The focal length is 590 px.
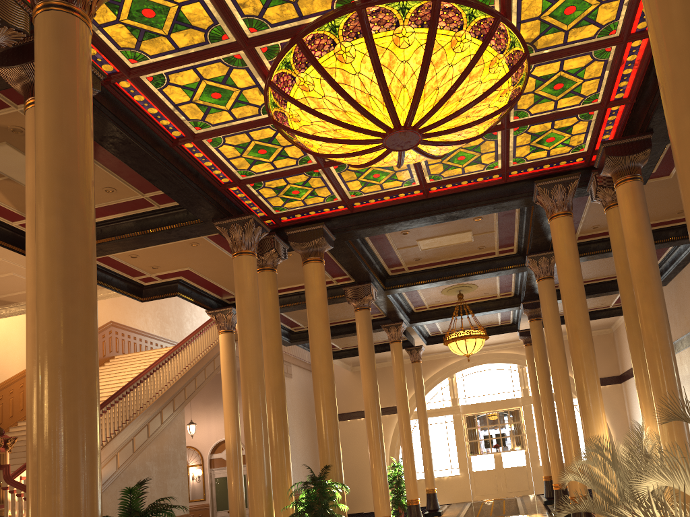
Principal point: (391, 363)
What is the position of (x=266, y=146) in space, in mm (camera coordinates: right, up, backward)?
(-1635, 2773, -7502)

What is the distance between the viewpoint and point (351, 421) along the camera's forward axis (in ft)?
84.4

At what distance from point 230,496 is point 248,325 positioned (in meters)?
5.56

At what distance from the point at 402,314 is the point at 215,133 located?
9341mm

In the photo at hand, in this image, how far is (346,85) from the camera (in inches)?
231

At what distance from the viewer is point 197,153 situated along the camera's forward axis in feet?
24.5

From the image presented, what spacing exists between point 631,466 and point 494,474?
16932 mm

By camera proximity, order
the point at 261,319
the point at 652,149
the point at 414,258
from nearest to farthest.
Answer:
the point at 652,149
the point at 261,319
the point at 414,258

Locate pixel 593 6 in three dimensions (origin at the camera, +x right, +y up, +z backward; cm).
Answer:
(194, 350, -574)

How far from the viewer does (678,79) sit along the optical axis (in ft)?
10.3

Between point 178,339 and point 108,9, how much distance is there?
1845 cm

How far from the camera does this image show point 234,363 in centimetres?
1331

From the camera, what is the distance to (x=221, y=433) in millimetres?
20046

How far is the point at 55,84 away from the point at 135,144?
2.87 metres

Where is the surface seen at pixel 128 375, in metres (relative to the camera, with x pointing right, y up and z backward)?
(-7.34, -0.37, -16.38)

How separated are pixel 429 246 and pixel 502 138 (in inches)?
157

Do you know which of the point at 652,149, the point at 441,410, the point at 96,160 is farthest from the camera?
the point at 441,410

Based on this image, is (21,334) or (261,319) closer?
(261,319)

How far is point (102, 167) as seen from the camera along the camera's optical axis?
24.7 ft

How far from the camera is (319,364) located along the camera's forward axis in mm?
9165

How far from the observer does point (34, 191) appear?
480cm

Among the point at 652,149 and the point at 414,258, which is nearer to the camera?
the point at 652,149
